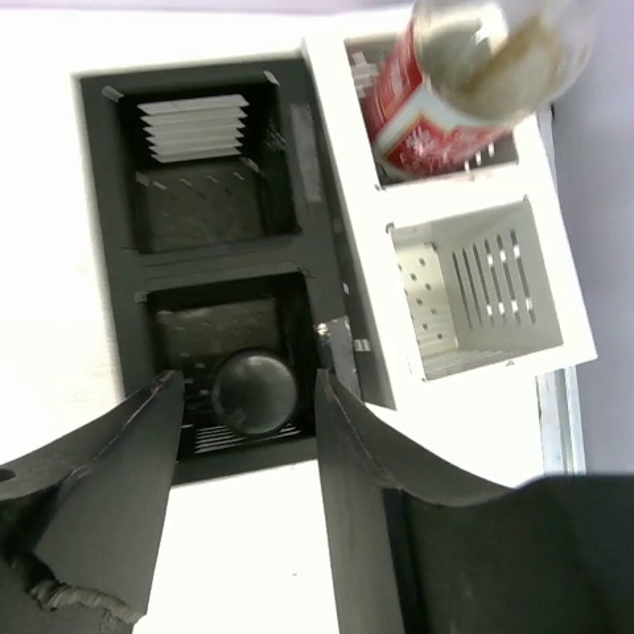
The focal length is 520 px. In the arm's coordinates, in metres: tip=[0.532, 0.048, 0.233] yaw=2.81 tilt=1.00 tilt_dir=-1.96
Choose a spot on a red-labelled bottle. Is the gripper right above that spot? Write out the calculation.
Red-labelled bottle: pixel (473, 65)
Going straight down, the gripper lands at: (238, 381)
Gap right in the image ≈ 0.081 m
Gap up in the image ≈ 0.115 m
Image right, in the arm's axes = (cos(yaw), sin(yaw)) = (cos(2.81), sin(2.81)) = (-0.946, 0.326)
Image up, in the arm's axes = (-sin(yaw), cos(yaw)) = (-0.326, -0.946)
Move = gap right · image right + gap up · image up = 0.081 · (-0.946, 0.326) + 0.115 · (-0.326, -0.946) = (-0.114, -0.082) m
Target = tip + move = (0.532, 0.048) + (-0.114, -0.082) = (0.418, -0.034) m
Length of the move = √((-0.114)² + (-0.082)²) = 0.140 m
Lined up (within 0.02 m)? 0.140 ≥ 0.02, so no
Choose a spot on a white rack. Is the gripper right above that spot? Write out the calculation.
White rack: pixel (470, 284)
Going straight down, the gripper lands at: (238, 381)
Gap right in the image ≈ 0.148 m
Gap up in the image ≈ 0.062 m
Image right, in the arm's axes = (cos(yaw), sin(yaw)) = (cos(2.81), sin(2.81)) = (-0.946, 0.326)
Image up, in the arm's axes = (-sin(yaw), cos(yaw)) = (-0.326, -0.946)
Move = gap right · image right + gap up · image up = 0.148 · (-0.946, 0.326) + 0.062 · (-0.326, -0.946) = (-0.160, -0.010) m
Target = tip + move = (0.532, 0.048) + (-0.160, -0.010) = (0.372, 0.038) m
Length of the move = √((-0.160)² + (-0.010)²) = 0.160 m
Lined up (within 0.02 m)? 0.160 ≥ 0.02, so no
